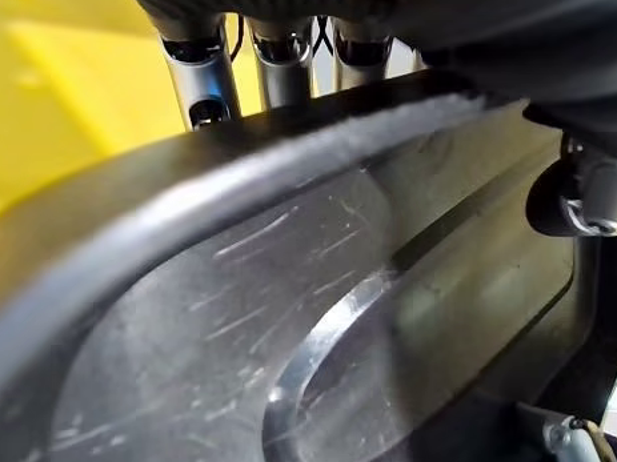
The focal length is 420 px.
> What's the range from the camera to point <347, 433>? (Unit: mm) Return JSON.
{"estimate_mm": 129}
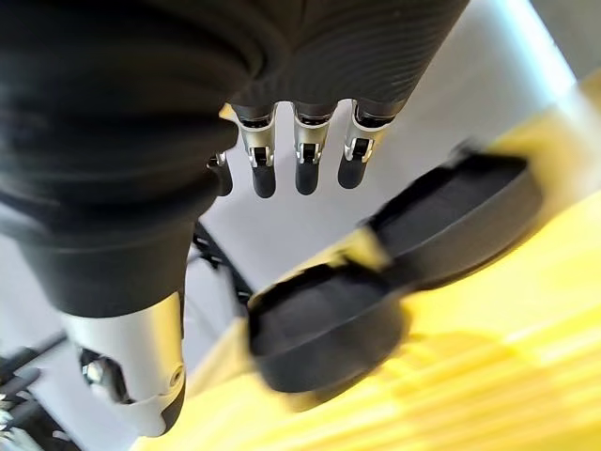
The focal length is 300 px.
> What's the range from the camera to point <535, 383>? (Unit: mm) Return JSON.
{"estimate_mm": 147}
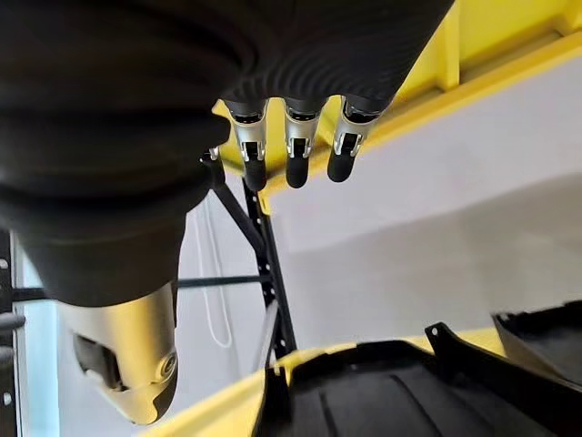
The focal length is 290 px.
> What's the range from the camera to point <495, 413>? (Unit: mm) Return JSON.
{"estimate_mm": 98}
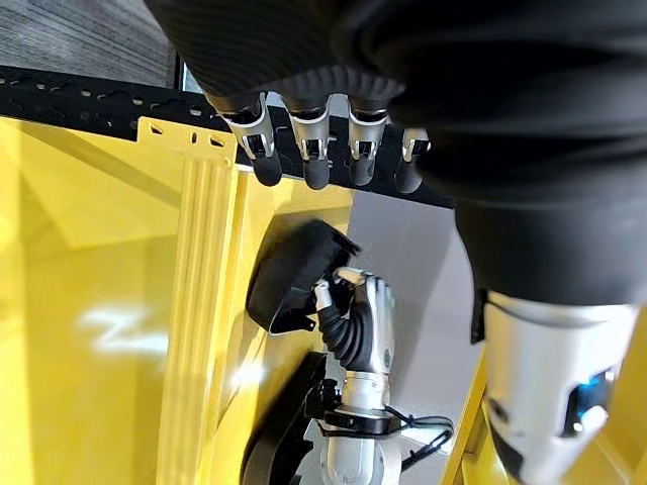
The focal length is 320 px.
> What's the range from the camera to point <288, 424>? (Unit: mm) Return JSON.
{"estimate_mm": 449}
